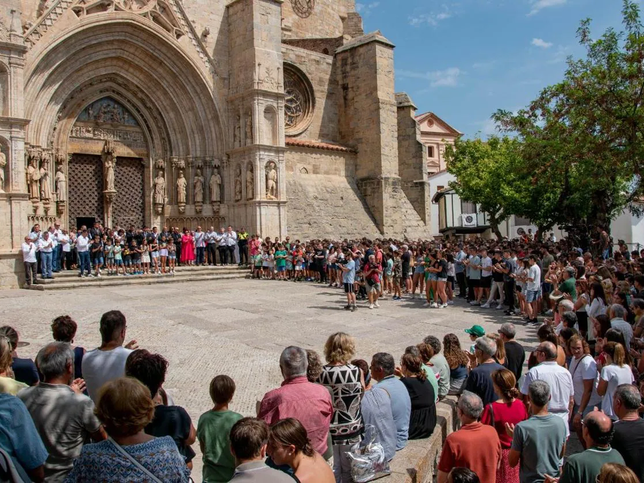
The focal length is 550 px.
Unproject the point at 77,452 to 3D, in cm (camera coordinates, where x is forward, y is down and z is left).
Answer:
(317, 122, 142)

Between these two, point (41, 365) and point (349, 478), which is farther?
point (349, 478)

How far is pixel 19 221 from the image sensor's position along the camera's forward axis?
1473 cm

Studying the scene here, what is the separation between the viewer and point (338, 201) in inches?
937

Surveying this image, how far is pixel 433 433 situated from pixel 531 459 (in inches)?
44.9

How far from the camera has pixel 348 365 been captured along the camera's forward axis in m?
4.12

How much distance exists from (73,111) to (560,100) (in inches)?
593

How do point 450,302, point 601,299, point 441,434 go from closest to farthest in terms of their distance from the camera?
1. point 441,434
2. point 601,299
3. point 450,302

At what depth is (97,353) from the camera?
406 centimetres

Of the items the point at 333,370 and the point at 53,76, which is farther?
the point at 53,76

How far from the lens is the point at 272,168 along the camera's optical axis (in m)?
20.0

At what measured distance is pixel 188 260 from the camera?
18795mm

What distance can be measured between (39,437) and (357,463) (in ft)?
6.64

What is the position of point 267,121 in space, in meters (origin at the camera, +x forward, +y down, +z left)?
(19.94, -4.40, 2.01)

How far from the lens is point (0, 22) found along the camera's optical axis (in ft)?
47.5

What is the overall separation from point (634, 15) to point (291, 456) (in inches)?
566

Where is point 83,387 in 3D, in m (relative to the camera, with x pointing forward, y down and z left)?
(3.88, 1.04, 1.69)

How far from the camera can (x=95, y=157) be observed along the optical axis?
1876cm

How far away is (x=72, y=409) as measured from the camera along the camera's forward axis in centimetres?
315

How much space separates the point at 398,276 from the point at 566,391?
10.2 m

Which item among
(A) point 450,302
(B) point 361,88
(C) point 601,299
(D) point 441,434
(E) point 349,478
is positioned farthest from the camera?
(B) point 361,88

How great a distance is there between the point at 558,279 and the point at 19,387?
967 cm

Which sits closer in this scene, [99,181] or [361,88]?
[99,181]
